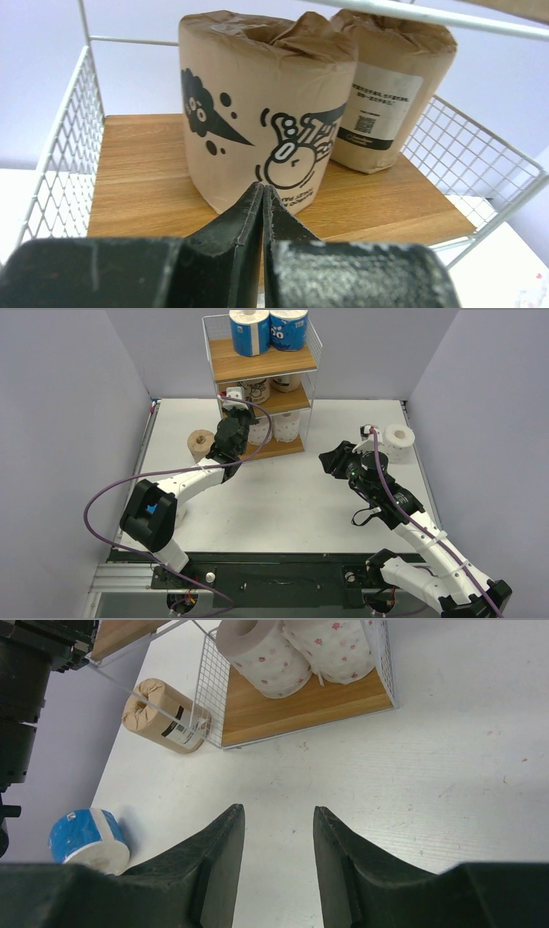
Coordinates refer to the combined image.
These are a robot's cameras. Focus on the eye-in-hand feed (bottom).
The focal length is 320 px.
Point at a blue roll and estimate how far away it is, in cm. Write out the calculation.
Pixel: (89, 839)
Edge pixels: (50, 829), (128, 847)
Apparent size = √((128 − 50)² + (847 − 829)²) = 80 px
Physical size ≈ 13.7 cm
Distance = focal length × physical size ÷ apparent size = 320 × 13.7 ÷ 80 = 54.8 cm
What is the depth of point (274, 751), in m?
0.509
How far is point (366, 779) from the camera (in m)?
0.417
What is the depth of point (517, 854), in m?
0.312
